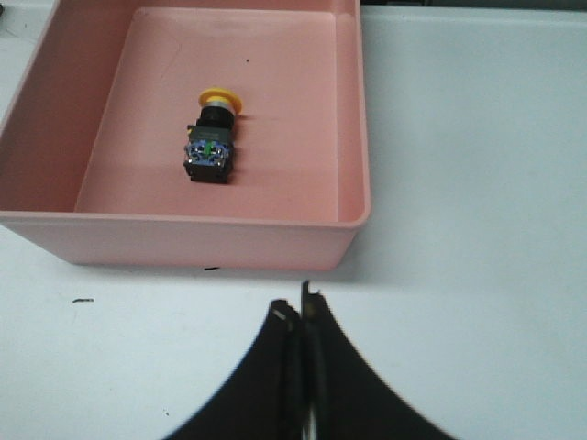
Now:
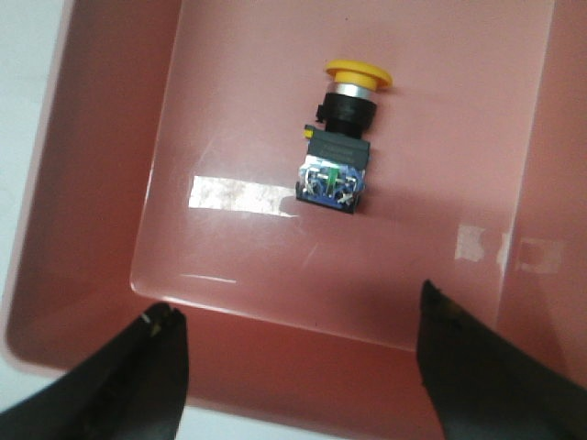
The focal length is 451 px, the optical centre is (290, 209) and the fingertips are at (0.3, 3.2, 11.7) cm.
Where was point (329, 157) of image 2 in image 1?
[204, 138]
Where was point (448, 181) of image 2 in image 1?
[290, 160]
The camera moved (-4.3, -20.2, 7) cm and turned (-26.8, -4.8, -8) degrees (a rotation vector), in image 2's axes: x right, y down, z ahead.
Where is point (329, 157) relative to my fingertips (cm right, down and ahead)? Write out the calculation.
In image 1: (204, 138)
Lens distortion: small
Without the rotation = (204, 138) rotated by (26.8, 4.8, 8) degrees = (259, -124)
Shift in y = -124 − 157 = -281 px
Pixels from centre = -124 − 209 = -333 px
Depth = (focal length × move down − pixels from centre × move ahead) / shift = (451 × (-20.2) − (-333) × 7) / (-281) = (-9110.2 − (-2331)) / (-281) = -6779.2 / (-281) = 24.1 cm
Right of the camera = (x − centre x) × depth / focal length = (329 − 290) × 24.1 / 451 = 2.1 cm
Down from the camera = (y − centre y) × depth / focal length = (157 − 209) × 24.1 / 451 = -2.8 cm
Offset = (right, down, depth) − fingertips = (2.1, -2.8, 24.1) − (0.3, 3.2, 11.7) = (1.8, -6.0, 12.4) cm
Between the fingers? no
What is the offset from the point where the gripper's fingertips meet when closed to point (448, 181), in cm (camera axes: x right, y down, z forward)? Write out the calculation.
In image 1: (290, 160)
Lens distortion: small
Without the rotation = (290, 160) rotated by (26.8, 4.8, 8) degrees = (357, -80)
Shift in y = -80 − 181 = -261 px
Pixels from centre = -80 − 209 = -289 px
Depth = (focal length × move down − pixels from centre × move ahead) / shift = (451 × (-20.2) − (-289) × 7) / (-261) = (-9110.2 − (-2023)) / (-261) = -7087.2 / (-261) = 27.2 cm
Right of the camera = (x − centre x) × depth / focal length = (448 − 290) × 27.2 / 451 = 9.5 cm
Down from the camera = (y − centre y) × depth / focal length = (181 − 209) × 27.2 / 451 = -1.7 cm
Offset = (right, down, depth) − fingertips = (9.5, -1.7, 27.2) − (0.3, 3.2, 11.7) = (9.2, -4.9, 15.5) cm
Between the fingers? no
